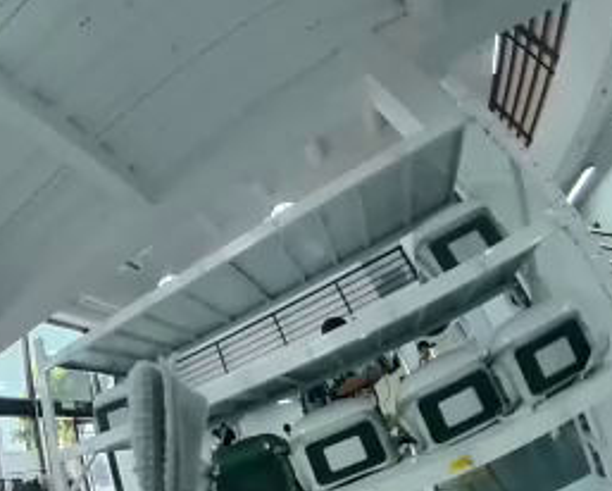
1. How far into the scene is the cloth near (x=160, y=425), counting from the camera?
0.09 m
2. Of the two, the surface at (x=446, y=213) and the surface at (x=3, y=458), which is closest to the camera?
The surface at (x=446, y=213)
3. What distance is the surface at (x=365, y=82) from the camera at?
2.05 m
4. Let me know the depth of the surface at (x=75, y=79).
1.40 m
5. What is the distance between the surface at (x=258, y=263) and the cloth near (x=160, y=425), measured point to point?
1.32 m
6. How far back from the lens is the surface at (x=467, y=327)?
4.74 m
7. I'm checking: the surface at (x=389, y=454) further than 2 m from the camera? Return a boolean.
False
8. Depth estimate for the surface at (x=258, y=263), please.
1.40 m
